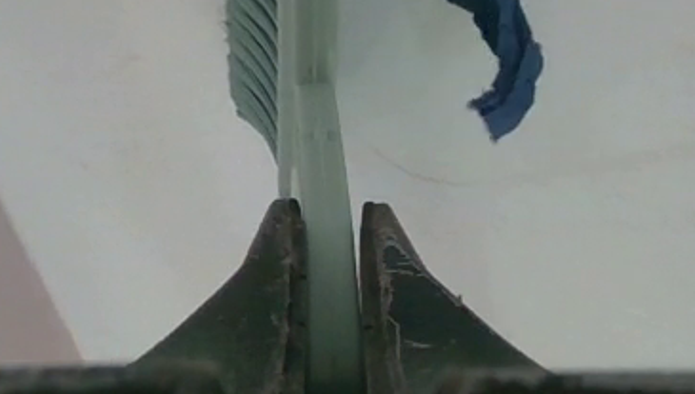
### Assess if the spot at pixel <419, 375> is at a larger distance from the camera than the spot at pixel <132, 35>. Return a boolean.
False

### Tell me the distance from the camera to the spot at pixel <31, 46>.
Approx. 34.2 cm

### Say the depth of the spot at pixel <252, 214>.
Approx. 32.4 cm

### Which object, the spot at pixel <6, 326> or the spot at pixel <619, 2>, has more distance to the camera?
The spot at pixel <6, 326>

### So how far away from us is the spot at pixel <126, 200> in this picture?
Approx. 36.3 cm

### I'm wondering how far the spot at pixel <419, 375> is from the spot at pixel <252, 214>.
Approx. 25.5 cm

